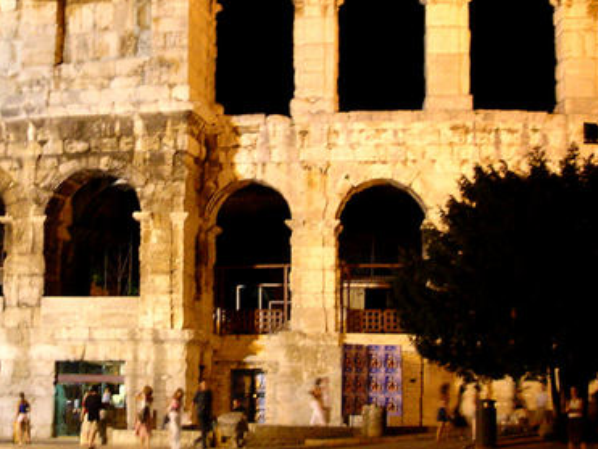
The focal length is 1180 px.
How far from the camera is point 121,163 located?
26.6 m

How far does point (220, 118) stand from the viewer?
27.7 meters

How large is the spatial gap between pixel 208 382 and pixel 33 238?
5.23m

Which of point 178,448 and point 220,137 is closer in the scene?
point 178,448

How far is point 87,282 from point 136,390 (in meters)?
5.54

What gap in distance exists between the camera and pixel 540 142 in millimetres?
27558

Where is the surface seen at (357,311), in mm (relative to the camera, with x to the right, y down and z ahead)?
(1365, 2079, 28768)

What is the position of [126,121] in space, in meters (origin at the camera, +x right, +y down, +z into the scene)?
(-3.92, -2.35, 26.63)

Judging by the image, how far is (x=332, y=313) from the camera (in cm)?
2709

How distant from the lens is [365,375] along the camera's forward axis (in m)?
27.5

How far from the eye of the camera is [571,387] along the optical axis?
23287 mm

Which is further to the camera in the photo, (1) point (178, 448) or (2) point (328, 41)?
(2) point (328, 41)

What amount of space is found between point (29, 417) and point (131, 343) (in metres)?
3.04

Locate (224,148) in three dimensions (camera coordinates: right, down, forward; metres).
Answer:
(-1.76, -1.80, 27.97)

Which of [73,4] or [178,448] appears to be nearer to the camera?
[178,448]

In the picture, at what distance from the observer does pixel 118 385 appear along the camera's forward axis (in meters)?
26.9

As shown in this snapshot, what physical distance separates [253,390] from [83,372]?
413 centimetres

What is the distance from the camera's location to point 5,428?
87.2ft

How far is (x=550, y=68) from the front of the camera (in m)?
33.6

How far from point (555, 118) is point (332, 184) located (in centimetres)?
524

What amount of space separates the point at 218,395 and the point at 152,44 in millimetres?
8323
